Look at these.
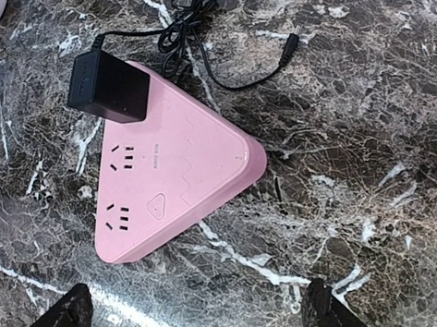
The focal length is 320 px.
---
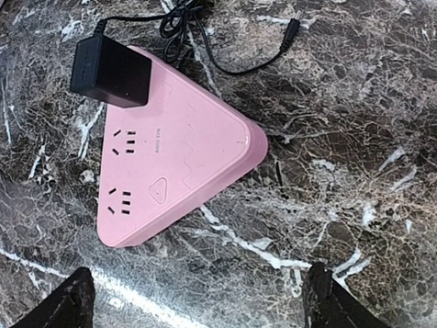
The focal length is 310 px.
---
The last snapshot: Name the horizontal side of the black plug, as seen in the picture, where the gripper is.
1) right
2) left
1
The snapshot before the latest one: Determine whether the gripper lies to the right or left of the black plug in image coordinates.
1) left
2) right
2
